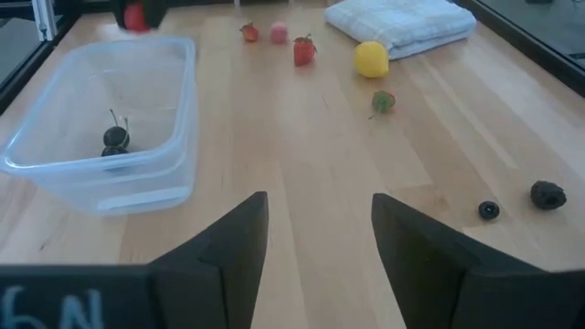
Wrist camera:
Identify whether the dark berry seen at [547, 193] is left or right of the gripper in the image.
From what I can see, right.
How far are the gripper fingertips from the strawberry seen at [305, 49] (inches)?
Something like 13.2 in.
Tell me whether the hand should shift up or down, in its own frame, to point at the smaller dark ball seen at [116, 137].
Shift down.
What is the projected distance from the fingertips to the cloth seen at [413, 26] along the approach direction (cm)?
It's 34.6 cm.
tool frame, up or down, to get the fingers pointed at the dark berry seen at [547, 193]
The gripper should go down.
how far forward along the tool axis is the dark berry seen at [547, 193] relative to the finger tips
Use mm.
About 121 mm along the axis.
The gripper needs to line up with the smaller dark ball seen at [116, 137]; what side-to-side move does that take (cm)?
That's 18.4 cm to the left.
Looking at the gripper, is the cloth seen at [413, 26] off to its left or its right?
Right, I think.
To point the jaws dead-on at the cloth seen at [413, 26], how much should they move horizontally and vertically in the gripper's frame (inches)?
Move the gripper 6.0 in to the right and 3.6 in up.
